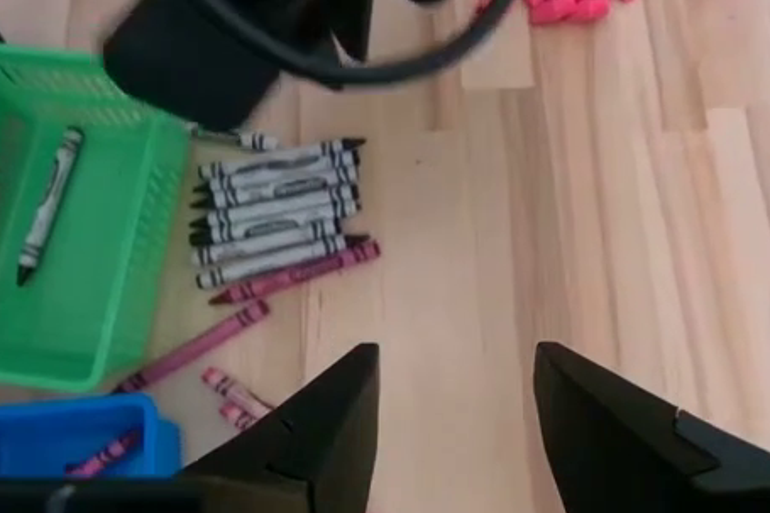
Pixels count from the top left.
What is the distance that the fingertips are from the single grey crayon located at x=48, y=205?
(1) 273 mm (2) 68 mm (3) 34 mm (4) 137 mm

(1) 273 mm

